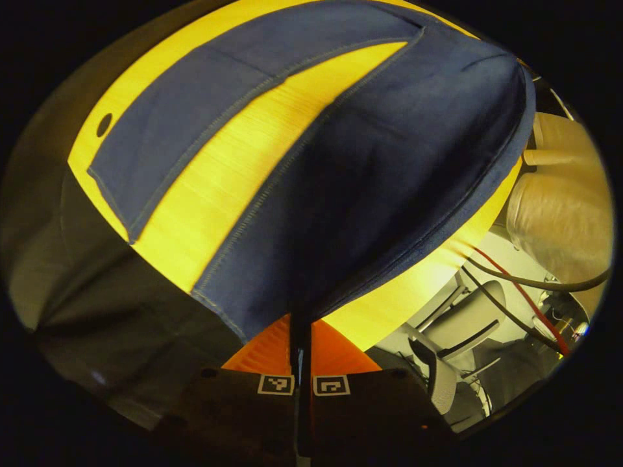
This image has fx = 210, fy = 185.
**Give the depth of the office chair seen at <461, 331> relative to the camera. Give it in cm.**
around 40.4 centimeters

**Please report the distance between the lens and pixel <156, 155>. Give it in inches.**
around 7.1 inches

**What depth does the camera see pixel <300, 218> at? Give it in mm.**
around 185 millimeters

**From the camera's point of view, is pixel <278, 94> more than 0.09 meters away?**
yep

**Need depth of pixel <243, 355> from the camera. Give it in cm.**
around 8.0 centimeters

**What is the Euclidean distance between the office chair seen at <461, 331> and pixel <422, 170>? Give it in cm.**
around 55.0 centimeters

